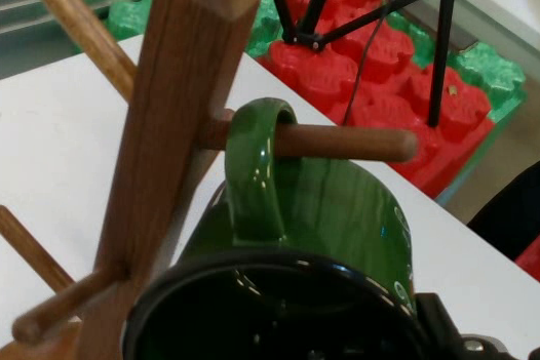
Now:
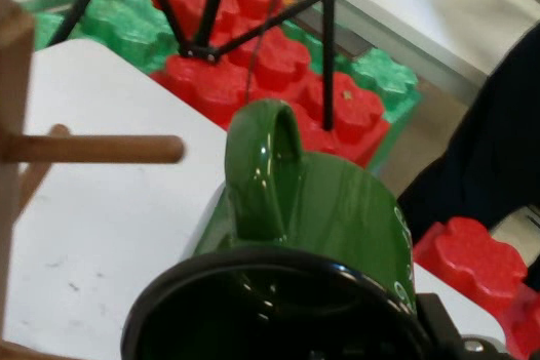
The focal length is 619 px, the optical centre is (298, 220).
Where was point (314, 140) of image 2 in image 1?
[417, 136]
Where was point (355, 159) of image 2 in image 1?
[456, 158]
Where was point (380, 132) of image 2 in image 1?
[483, 131]
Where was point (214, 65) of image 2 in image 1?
[317, 53]
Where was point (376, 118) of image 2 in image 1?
[482, 116]
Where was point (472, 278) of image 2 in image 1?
out of view
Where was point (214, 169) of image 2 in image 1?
hidden
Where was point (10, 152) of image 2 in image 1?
[207, 138]
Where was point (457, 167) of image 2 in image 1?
out of view
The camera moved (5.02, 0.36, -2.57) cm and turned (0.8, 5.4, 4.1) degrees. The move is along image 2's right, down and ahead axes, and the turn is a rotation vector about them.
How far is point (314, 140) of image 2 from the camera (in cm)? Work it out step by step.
In image 1: (417, 136)
Lens distortion: small
With the camera's turn undone = (417, 136) rotated by (-0.8, -5.4, -4.1) degrees = (351, 140)
Disparity in x = 351 - 314 = 37 px
Pixels from centre = 351 - 298 = 53 px
Depth = (focal length · move right - pixels from centre · move ahead) / disparity = (619 · 5.02 - 53 · (-2.57)) / 37 = (3107.38 - (-136.21)) / 37 = 3243.59 / 37 = 87.7 cm
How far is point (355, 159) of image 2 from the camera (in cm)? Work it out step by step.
In image 1: (456, 158)
Lens distortion: small
With the camera's turn undone = (456, 158) rotated by (-0.8, -5.4, -4.1) degrees = (391, 159)
Disparity in x = 391 - 355 = 36 px
Pixels from centre = 391 - 298 = 93 px
Depth = (focal length · move right - pixels from centre · move ahead) / disparity = (619 · 5.02 - 93 · (-2.57)) / 36 = (3107.38 - (-239.01)) / 36 = 3346.39 / 36 = 93.0 cm
